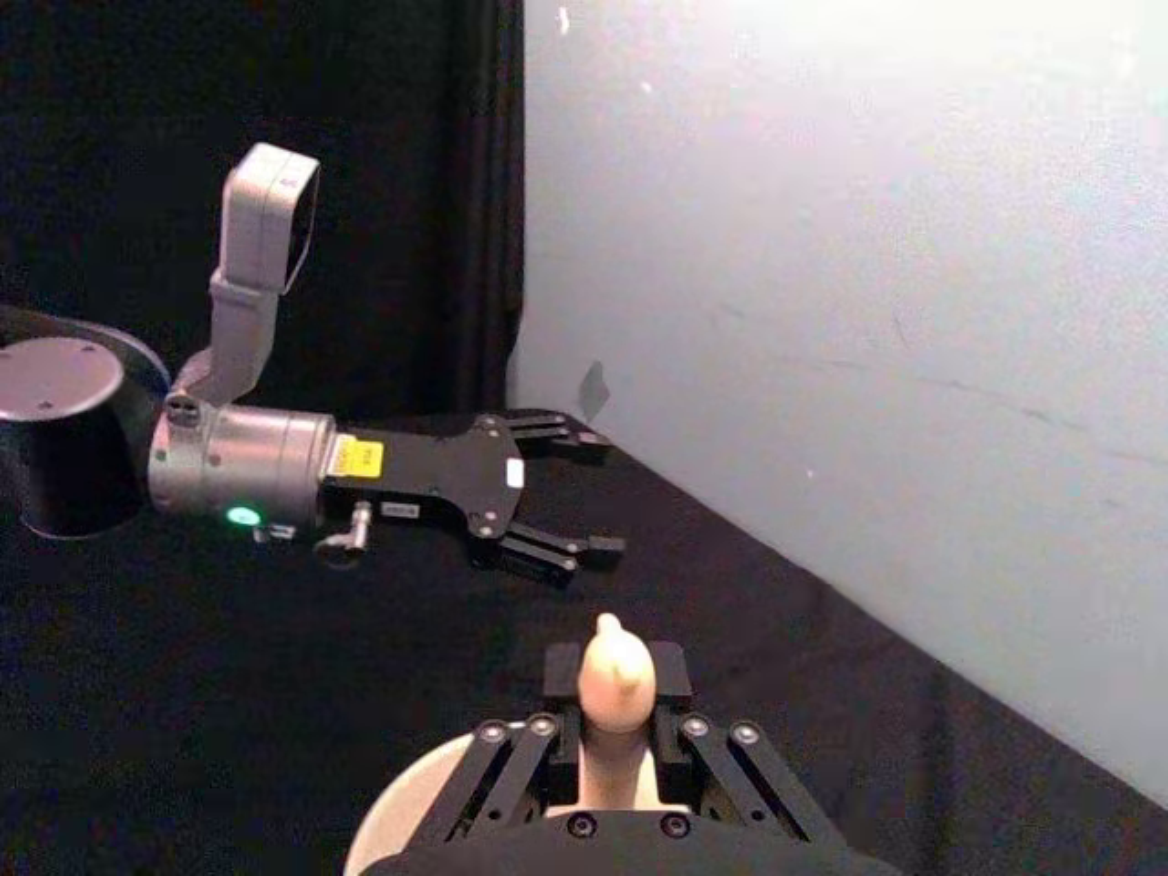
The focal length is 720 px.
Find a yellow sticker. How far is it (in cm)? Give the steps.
Pixel: (354, 457)
Edges: (332, 454), (381, 459)
Span in pixels = sqrt((381 - 332)^2 + (459 - 454)^2) = 49 px
Real span: about 2.3 cm
Distance from the camera = focal length * real span / span in pixels = 720 * 2.3 / 49 = 33.8 cm
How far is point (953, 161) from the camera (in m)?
0.44
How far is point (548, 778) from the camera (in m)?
0.13
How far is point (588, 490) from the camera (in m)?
0.68
